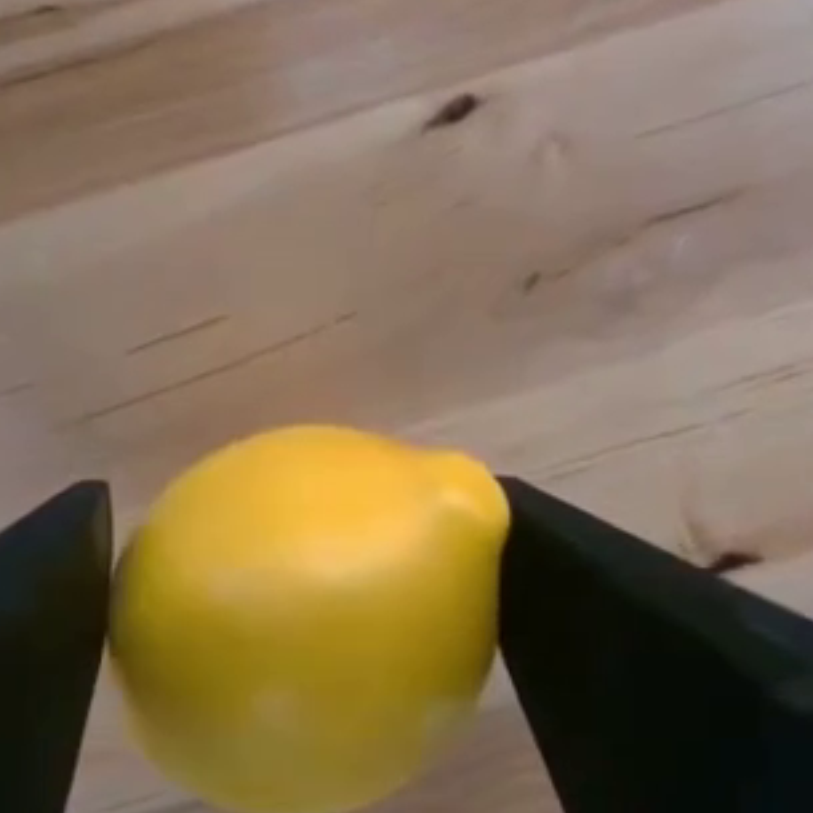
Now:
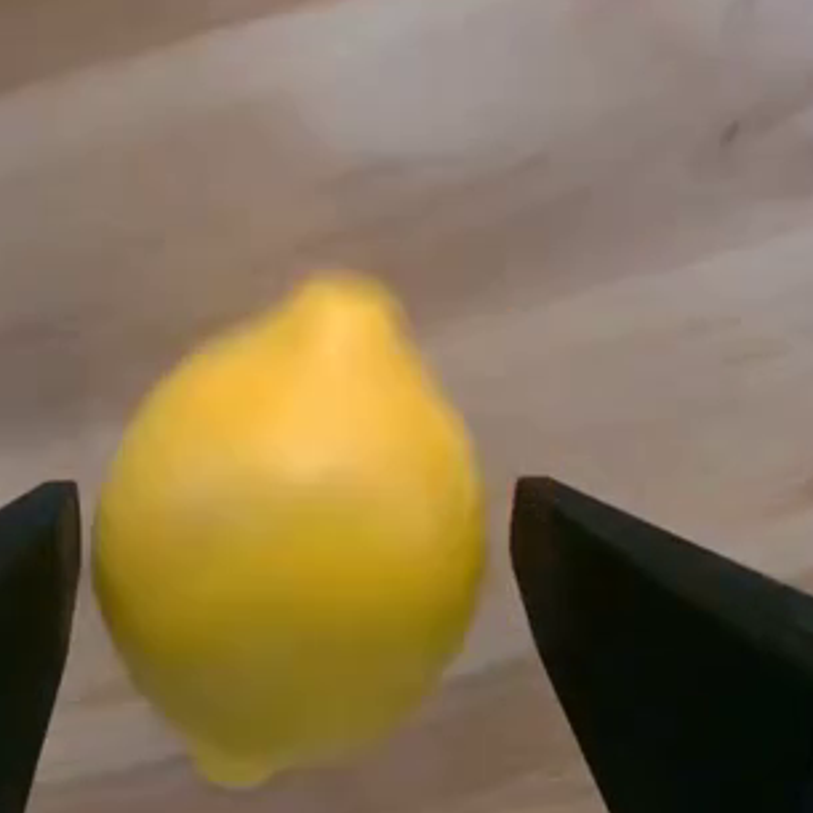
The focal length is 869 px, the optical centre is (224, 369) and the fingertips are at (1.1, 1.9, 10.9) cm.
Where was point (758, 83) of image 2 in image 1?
[550, 239]
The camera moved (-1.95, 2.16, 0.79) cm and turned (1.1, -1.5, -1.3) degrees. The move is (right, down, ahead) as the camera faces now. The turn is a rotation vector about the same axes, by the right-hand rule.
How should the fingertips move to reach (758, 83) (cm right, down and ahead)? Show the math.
Same point in image 1: (550, 239)
Lens distortion: small
Without the rotation = (550, 239) rotated by (-1.1, 1.5, 1.3) degrees = (578, 262)
Shift in x = 578 − 758 = -180 px
Pixels from centre = 578 − 224 = 354 px
Depth = (focal length × move right − pixels from centre × move ahead) / shift = (869 × (-1.95) − 354 × 0.79) / (-180) = (-1694.55 − 279.66) / (-180) = -1974.21 / (-180) = 11.0 cm
Right of the camera = (x − centre x) × depth / focal length = (758 − 224) × 11.0 / 869 = 6.8 cm
Down from the camera = (y − centre y) × depth / focal length = (83 − 369) × 11.0 / 869 = -3.6 cm
From the fingertips = (right, down, depth) − fingertips = (6.8, -3.6, 11.0) − (1.1, 1.9, 10.9) = (5.7, -5.5, 0.1) cm
Would closing now pinch that exact spot? no
